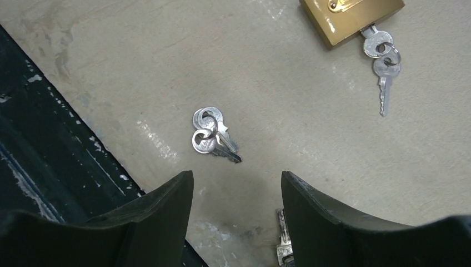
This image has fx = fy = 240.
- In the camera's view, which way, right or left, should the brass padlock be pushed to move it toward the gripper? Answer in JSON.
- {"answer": "left"}
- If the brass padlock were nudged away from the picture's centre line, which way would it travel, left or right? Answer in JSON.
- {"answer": "right"}
